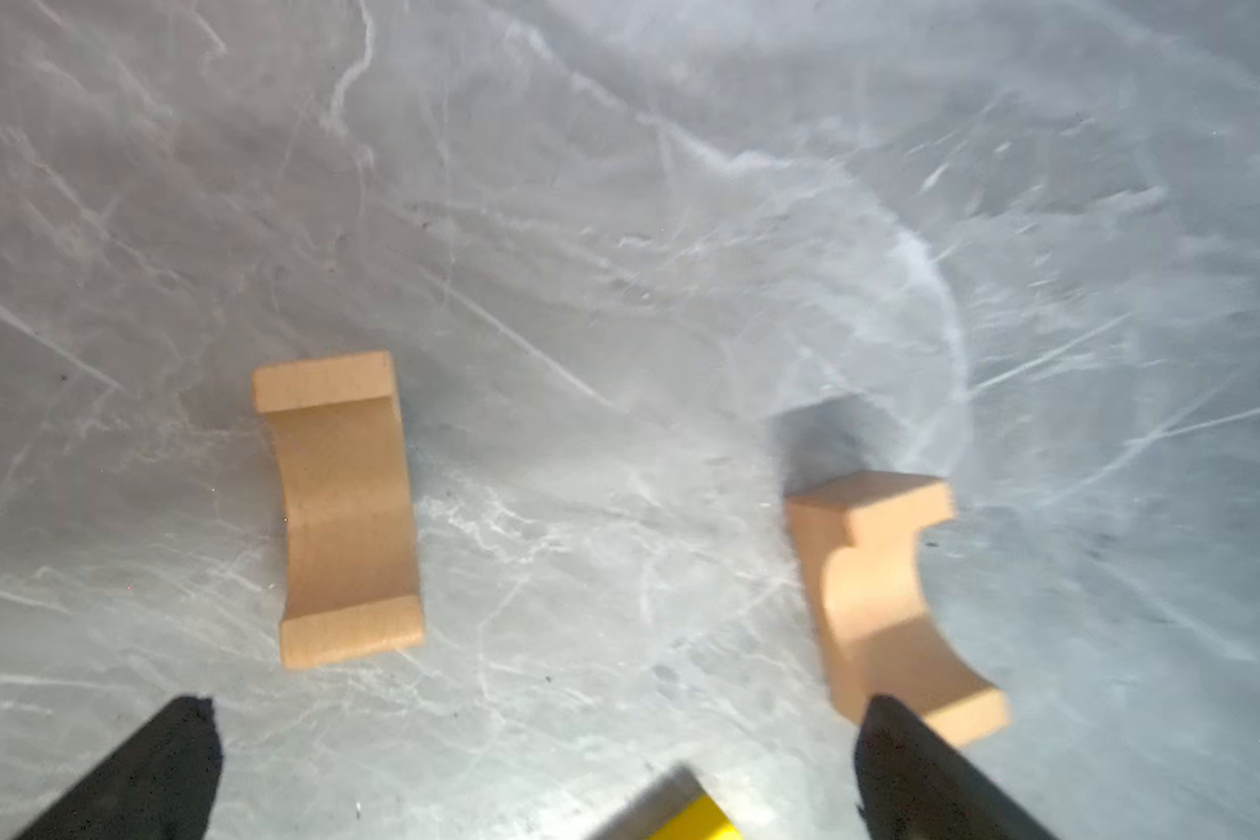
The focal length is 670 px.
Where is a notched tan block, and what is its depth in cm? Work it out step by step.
Position in the image: (326, 402)
Endpoints: (285, 515), (409, 502)
Size in the image = √((409 − 285)² + (515 − 502)²) = 125 px
Actual size ≈ 2.9 cm
Distance = focal length × actual size ÷ size in the image = 670 × 2.9 ÷ 125 = 15.5 cm
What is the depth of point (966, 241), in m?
0.213
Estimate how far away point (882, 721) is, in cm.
9.0
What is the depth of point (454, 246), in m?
0.182
